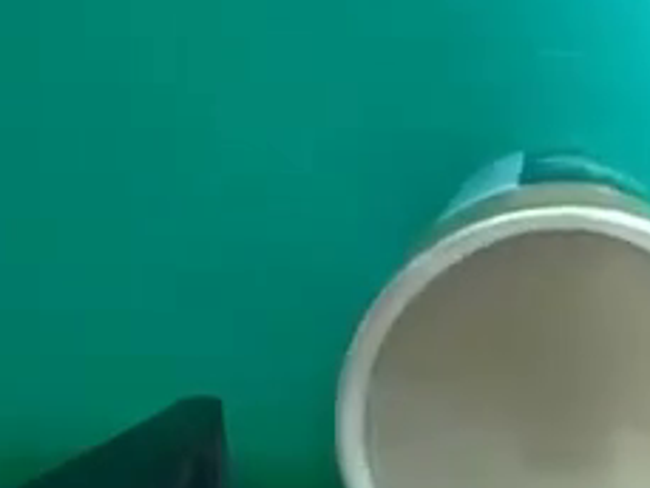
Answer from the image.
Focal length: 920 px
is the surface at (554, 205) more distant from the lens than the surface at (518, 1)
(1) No
(2) Yes
Answer: 1
The tan-topped jar at (566, 424) — depth?
(1) 3in
(2) 7in
(3) 4in
(4) 10in
Answer: 3
depth of the surface at (594, 344)
Measure in inches. A rough figure will do.
Answer: 4in
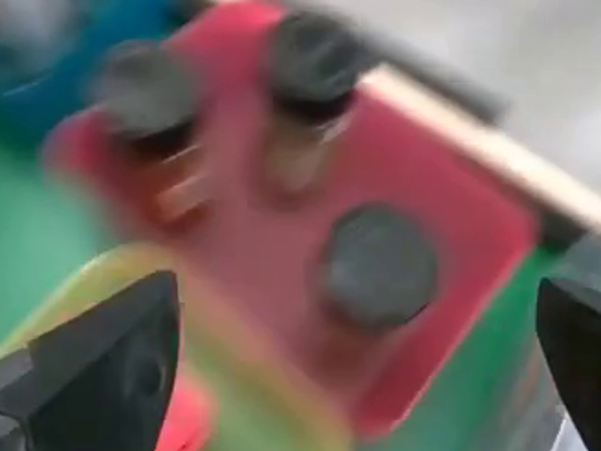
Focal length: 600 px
The surface at (33, 30) — depth?
(1) 3in
(2) 5in
(3) 11in
Answer: 3
depth of the surface at (226, 387)
(1) 16in
(2) 11in
(3) 8in
(4) 23in
Answer: 2
